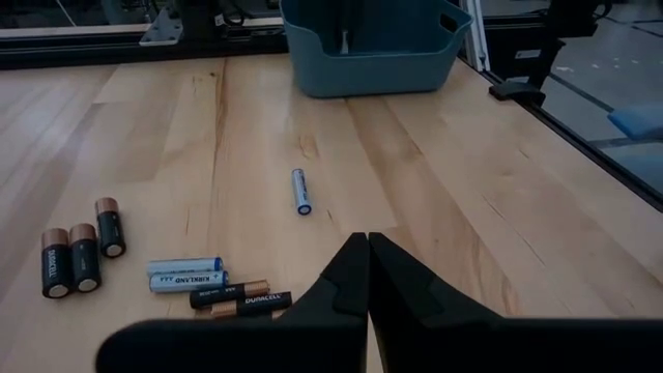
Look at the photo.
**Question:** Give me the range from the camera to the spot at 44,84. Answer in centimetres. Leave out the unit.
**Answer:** 40.1

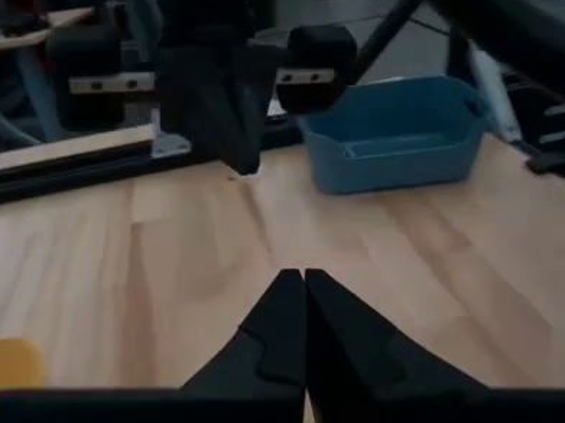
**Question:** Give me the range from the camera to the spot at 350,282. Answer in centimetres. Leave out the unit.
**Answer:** 41.7

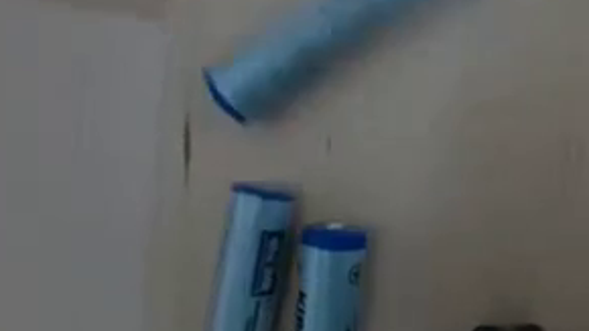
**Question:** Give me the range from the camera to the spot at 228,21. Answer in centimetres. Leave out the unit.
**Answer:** 11.0

